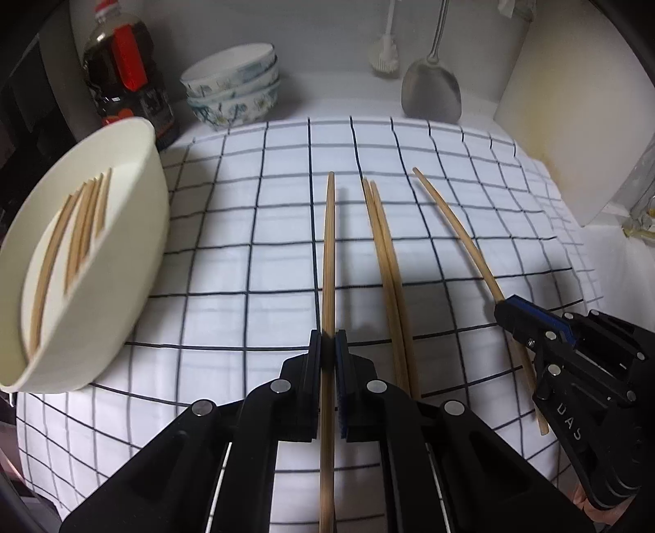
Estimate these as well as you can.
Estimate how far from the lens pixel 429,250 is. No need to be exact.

0.19m

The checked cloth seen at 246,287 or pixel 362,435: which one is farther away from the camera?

the checked cloth seen at 246,287

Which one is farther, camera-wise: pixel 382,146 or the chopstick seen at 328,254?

pixel 382,146

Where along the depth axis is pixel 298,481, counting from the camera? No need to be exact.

0.11m

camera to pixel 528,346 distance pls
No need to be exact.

0.10m

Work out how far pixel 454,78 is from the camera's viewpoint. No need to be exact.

0.23m

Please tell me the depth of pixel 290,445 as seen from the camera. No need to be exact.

0.12m

